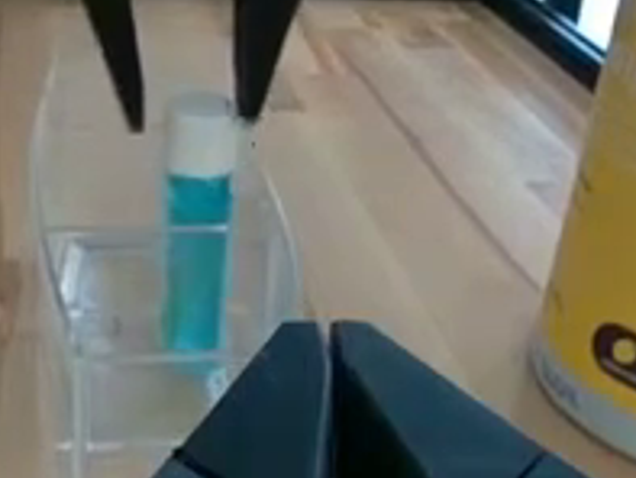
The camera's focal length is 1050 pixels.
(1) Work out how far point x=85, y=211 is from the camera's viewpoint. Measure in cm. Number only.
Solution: 44.0
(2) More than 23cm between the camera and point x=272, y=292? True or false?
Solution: true
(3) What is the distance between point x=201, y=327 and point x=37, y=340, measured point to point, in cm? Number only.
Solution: 5.8
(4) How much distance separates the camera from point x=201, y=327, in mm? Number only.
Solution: 357
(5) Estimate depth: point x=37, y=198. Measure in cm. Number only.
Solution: 44.5
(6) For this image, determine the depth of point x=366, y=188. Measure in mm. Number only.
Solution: 490
